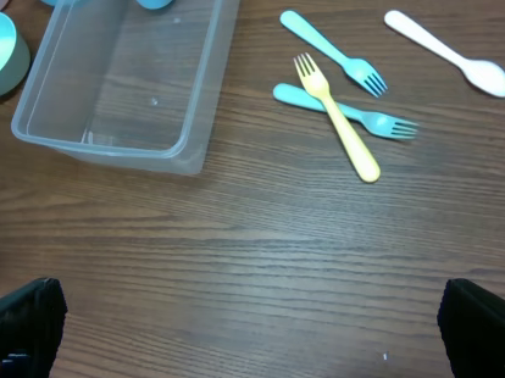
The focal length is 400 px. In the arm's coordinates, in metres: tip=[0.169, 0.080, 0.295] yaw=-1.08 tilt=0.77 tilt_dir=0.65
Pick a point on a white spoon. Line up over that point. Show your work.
White spoon: at (486, 74)
Spot straight below the gripper: (295, 294)
Gap right in the picture: about 0.209 m
Gap up in the picture: about 0.218 m
Picture right, in the arm's axes = (cos(yaw), sin(yaw)) = (cos(-1.08), sin(-1.08)) = (0.471, -0.882)
Picture up, in the arm's axes = (-sin(yaw), cos(yaw)) = (0.882, 0.471)
Move = gap right * picture right + gap up * picture up = 0.209 * (0.471, -0.882) + 0.218 * (0.882, 0.471) = (0.291, -0.082) m
New position = tip + move = (0.169, 0.080) + (0.291, -0.082) = (0.460, -0.002) m
Distance to move = sqrt(0.291^2 + (-0.082)^2) = 0.302 m
Lined up before the move (within 0.02 m)? 0.302 >= 0.02, so no
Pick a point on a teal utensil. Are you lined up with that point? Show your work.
Teal utensil: at (355, 66)
Spot straight below the gripper: (295, 294)
Gap right in the picture: about 0.077 m
Gap up in the picture: about 0.241 m
Picture right, in the arm's axes = (cos(yaw), sin(yaw)) = (cos(-1.08), sin(-1.08)) = (0.471, -0.882)
Picture up, in the arm's axes = (-sin(yaw), cos(yaw)) = (0.882, 0.471)
Move = gap right * picture right + gap up * picture up = 0.077 * (0.471, -0.882) + 0.241 * (0.882, 0.471) = (0.249, 0.046) m
New position = tip + move = (0.169, 0.080) + (0.249, 0.046) = (0.418, 0.126) m
Distance to move = sqrt(0.249^2 + 0.046^2) = 0.253 m
Lined up (within 0.02 m)? 0.253 >= 0.02, so no
